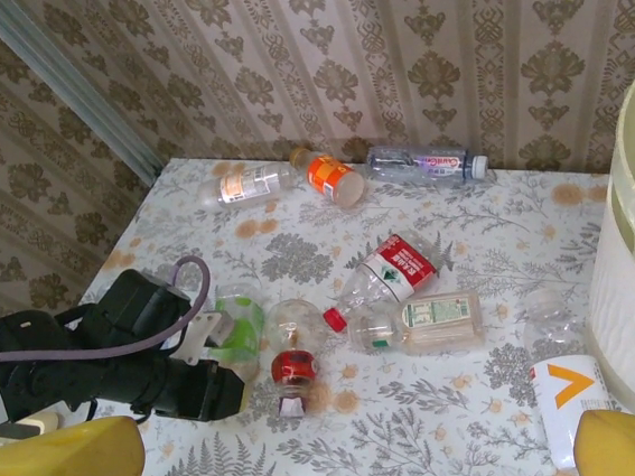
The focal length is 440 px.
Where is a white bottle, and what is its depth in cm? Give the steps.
Pixel: (568, 381)
Endpoints: (533, 384), (598, 367)
Size in pixels = sqrt((598 - 533)^2 + (384 - 367)^2) = 67 px
True size: about 6.4 cm
Distance = focal length * true size / size in pixels = 440 * 6.4 / 67 = 42.0 cm
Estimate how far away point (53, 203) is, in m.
0.782
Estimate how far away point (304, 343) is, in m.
0.599
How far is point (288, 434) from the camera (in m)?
0.542
